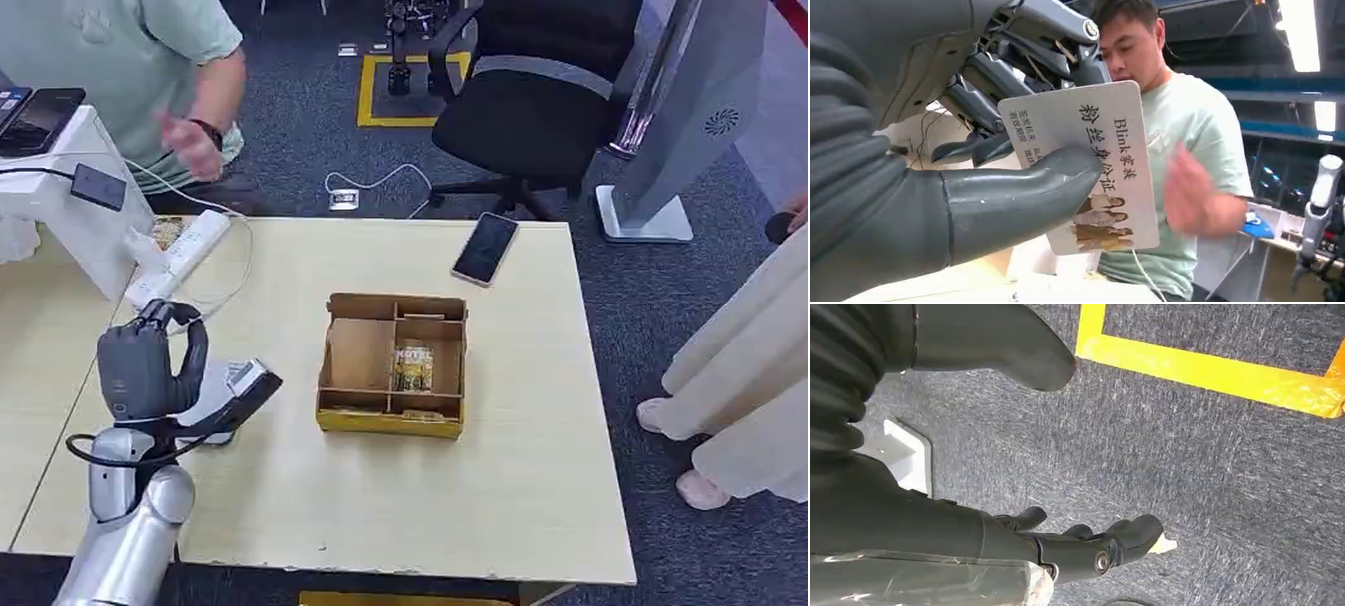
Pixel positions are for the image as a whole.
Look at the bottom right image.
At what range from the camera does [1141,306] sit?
59.4 centimetres

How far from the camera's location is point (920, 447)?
1.142m

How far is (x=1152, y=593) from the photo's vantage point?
30.70 inches

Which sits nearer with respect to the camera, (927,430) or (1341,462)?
(1341,462)

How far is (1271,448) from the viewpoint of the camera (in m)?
0.544

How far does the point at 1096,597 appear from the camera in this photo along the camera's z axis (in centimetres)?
89.2

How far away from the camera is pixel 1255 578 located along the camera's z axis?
629 mm

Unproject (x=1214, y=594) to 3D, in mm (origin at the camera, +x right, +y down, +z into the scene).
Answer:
(304, 312, 689)

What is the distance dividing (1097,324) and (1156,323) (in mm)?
128

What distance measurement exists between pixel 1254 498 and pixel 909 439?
114.3 centimetres

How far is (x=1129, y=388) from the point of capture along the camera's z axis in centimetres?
65.5

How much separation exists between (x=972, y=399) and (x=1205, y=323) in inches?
26.55

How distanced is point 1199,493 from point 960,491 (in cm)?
81.4

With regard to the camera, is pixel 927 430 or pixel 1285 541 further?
pixel 927 430

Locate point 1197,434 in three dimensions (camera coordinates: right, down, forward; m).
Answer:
(0.234, -0.040, 0.608)

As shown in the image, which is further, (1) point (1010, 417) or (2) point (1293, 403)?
(1) point (1010, 417)

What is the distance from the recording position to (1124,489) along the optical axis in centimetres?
73.5
